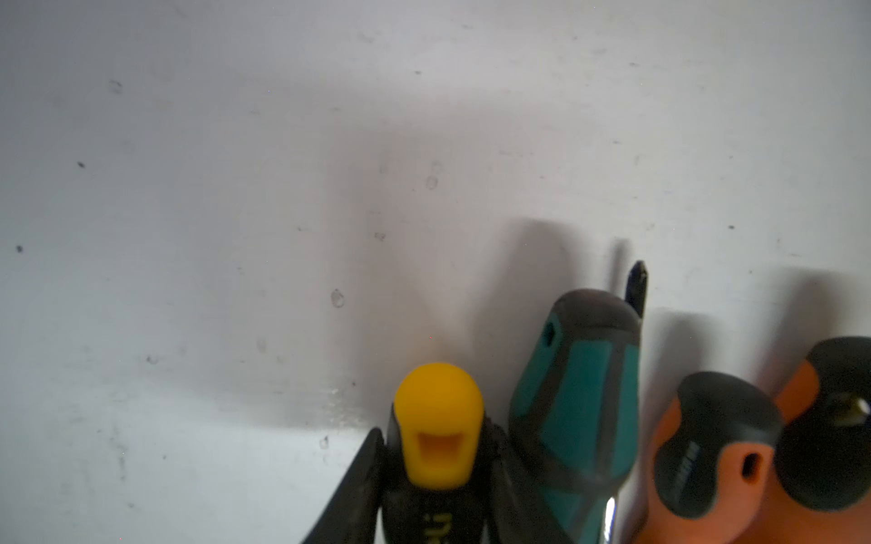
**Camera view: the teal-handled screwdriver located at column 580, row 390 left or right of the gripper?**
right

